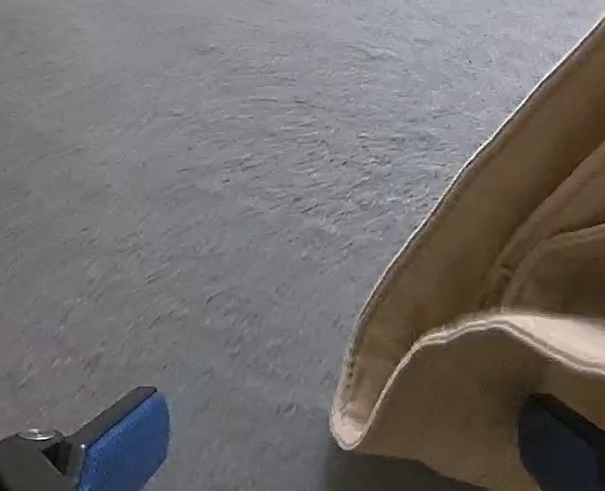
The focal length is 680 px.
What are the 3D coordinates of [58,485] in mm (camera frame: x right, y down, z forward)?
(-33, 32, 84)

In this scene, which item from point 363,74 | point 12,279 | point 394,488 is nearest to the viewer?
point 394,488

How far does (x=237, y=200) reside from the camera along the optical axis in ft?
0.746

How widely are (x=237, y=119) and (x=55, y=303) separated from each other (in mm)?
91

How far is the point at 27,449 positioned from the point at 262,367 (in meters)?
0.113

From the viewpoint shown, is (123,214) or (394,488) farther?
(123,214)

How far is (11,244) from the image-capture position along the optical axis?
22.3cm

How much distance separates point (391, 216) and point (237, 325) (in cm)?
6.2

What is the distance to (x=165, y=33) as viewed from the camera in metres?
0.265

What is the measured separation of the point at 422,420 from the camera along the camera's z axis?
0.143 m

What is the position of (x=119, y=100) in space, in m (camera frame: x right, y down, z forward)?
(-0.070, -0.055, 0.250)

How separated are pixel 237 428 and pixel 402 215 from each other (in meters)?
0.088

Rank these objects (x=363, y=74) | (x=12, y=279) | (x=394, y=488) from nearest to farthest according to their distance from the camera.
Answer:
(x=394, y=488) < (x=12, y=279) < (x=363, y=74)

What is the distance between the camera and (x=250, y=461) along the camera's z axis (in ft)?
0.622

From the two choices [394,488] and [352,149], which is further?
[352,149]

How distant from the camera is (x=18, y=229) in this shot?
0.225m

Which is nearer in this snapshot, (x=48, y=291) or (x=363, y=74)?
(x=48, y=291)

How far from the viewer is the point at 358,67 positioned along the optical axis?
0.253m

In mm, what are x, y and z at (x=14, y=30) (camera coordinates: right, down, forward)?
(-129, -94, 273)

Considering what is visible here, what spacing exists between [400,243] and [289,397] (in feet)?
0.205

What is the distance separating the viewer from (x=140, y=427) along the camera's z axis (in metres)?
0.122

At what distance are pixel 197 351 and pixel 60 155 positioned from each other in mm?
93

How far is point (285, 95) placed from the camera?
9.73 inches
